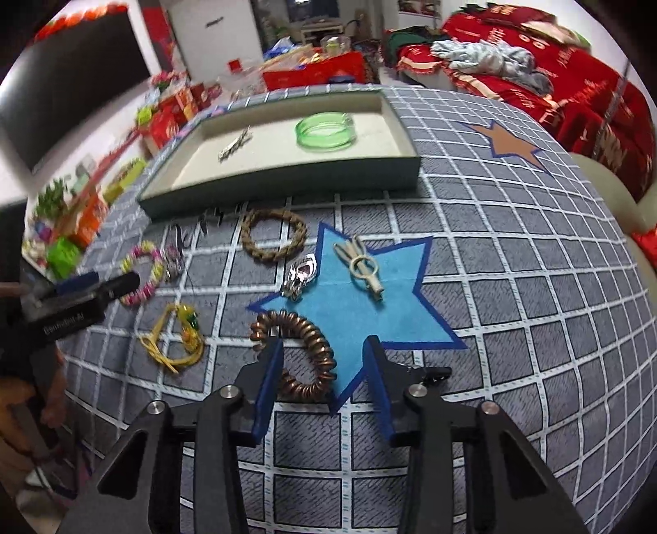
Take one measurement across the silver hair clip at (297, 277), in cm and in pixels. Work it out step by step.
Physical size ≈ 3.6 cm
Edge pixels: (284, 296), (314, 255)
Apparent size = √((314 - 284)² + (296 - 255)²) = 51 px
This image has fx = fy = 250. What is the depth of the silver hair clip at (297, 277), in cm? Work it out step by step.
Distance = focal length × physical size / apparent size = 250 × 3.6 / 51 = 17.6 cm
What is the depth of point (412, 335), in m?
0.142
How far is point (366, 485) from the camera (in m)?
0.100
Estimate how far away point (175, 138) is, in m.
0.383
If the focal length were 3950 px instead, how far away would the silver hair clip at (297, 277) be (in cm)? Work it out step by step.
Distance = focal length × physical size / apparent size = 3950 × 3.6 / 51 = 278.8 cm
